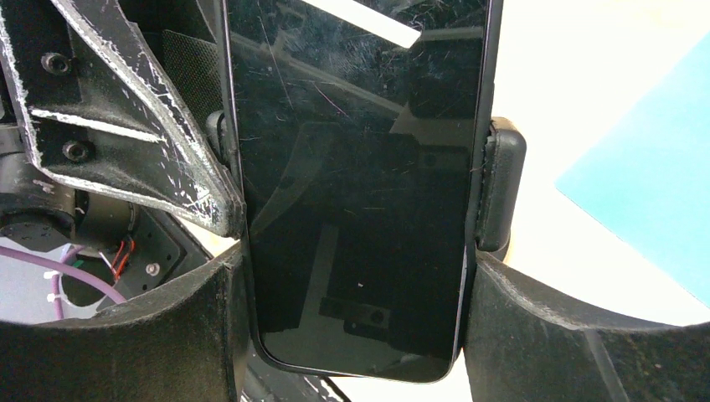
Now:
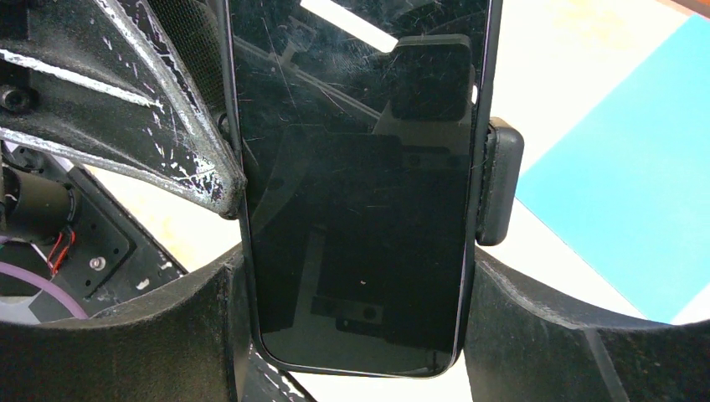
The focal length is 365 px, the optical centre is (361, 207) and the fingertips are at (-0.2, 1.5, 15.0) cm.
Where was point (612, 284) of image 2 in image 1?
[674, 278]
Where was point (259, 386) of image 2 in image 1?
[299, 390]
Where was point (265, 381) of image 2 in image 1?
[305, 385]
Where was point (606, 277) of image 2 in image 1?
[667, 272]
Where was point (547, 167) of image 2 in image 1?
[596, 161]
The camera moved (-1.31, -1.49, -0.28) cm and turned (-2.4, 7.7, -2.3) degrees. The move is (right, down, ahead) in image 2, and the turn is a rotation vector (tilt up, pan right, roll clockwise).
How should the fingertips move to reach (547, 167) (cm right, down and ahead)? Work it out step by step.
Match in image 1: (596, 161)
Lens distortion: too large to triangulate
Depth: about 32.4 cm
Right of the camera: about 16.7 cm
Down from the camera: about -3.5 cm
From the fingertips = (right, down, depth) - fingertips = (16.7, -3.5, 32.4) - (-0.2, 1.5, 15.0) = (16.9, -5.0, 17.4) cm
Between the fingers? no
